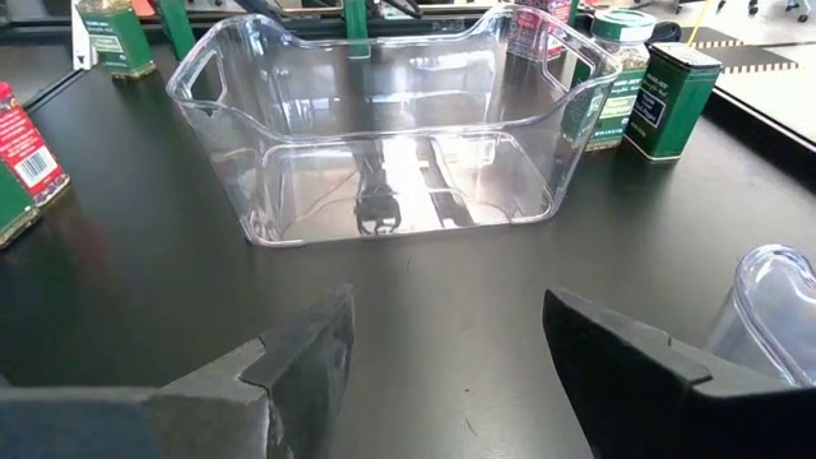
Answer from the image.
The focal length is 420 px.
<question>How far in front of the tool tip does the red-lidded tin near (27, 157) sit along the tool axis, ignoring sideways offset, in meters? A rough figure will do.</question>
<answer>0.20 m</answer>
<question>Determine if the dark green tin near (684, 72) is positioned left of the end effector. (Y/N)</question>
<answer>N</answer>
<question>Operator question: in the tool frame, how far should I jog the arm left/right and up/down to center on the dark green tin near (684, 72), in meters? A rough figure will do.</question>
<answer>right: 0.20 m / up: 0.06 m</answer>
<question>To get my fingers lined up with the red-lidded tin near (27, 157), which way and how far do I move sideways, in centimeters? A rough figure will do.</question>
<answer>left: 29 cm</answer>
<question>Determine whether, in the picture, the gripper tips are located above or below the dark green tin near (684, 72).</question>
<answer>below</answer>
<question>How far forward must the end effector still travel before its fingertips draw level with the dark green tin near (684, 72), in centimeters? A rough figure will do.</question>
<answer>25 cm</answer>
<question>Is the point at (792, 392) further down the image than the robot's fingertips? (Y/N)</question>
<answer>Y</answer>
